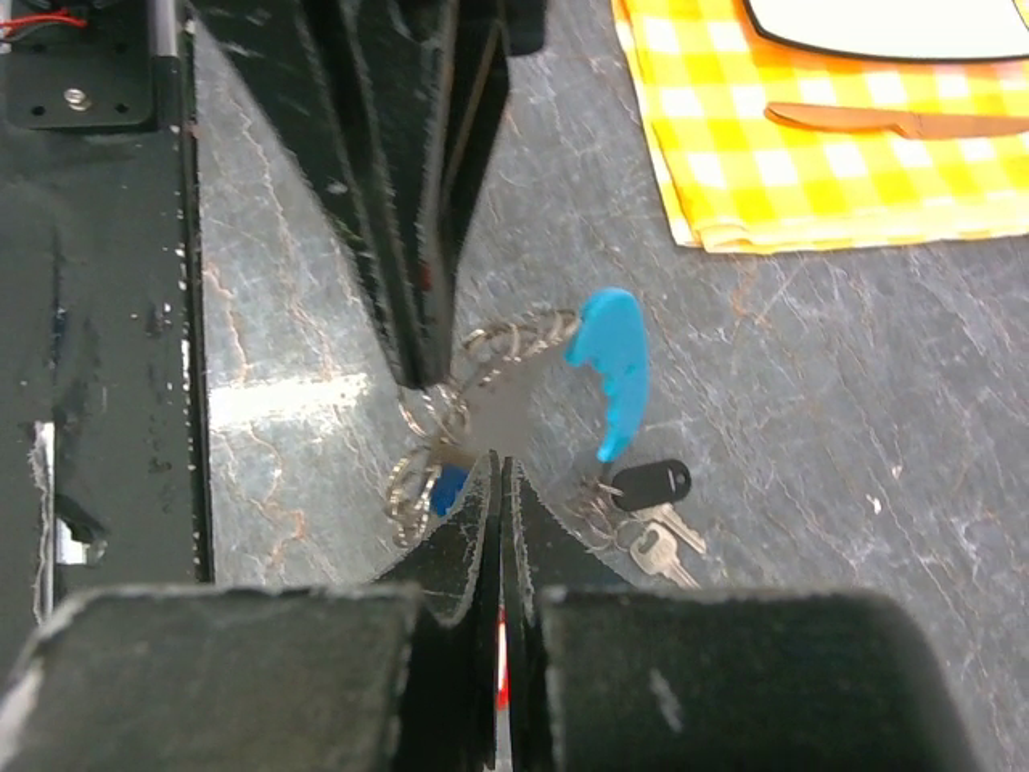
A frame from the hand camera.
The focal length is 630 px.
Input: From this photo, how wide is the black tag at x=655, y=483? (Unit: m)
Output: Around 0.02 m across.
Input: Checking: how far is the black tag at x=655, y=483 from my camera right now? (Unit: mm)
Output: Roughly 332 mm from the viewpoint.
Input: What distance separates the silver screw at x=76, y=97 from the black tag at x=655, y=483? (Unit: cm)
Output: I get 37 cm.
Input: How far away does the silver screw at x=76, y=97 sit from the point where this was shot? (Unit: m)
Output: Estimated at 0.33 m.
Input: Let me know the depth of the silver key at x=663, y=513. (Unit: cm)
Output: It's about 33 cm away.
